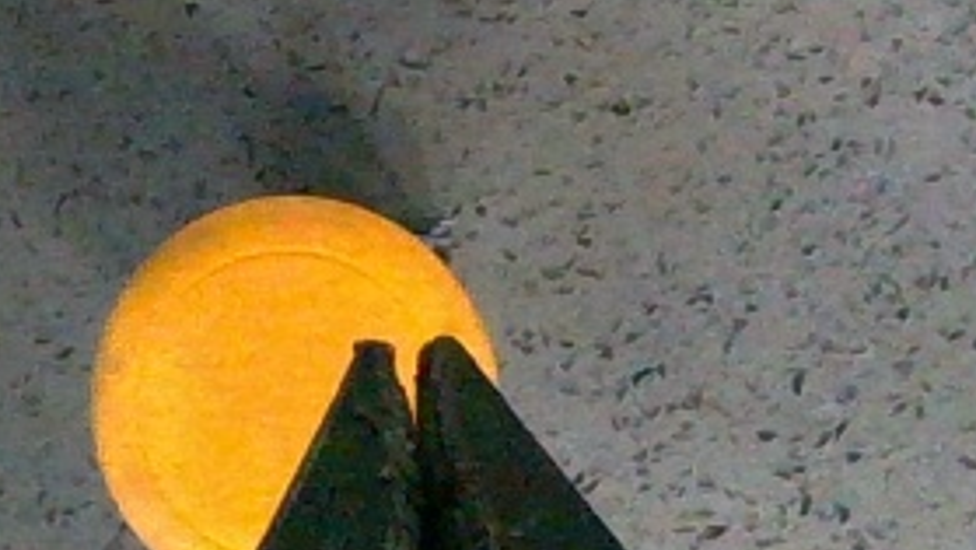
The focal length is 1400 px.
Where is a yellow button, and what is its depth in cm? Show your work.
Pixel: (232, 334)
Endpoints: (114, 489), (415, 239)
Span in pixels = sqrt((415 - 114)^2 + (489 - 239)^2) = 391 px
Real span ≈ 3.5 cm
Distance from the camera = focal length * real span / span in pixels = 1400 * 3.5 / 391 = 12.5 cm
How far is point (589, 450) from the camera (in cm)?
19.0
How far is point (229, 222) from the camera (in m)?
0.13
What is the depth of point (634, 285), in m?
0.19
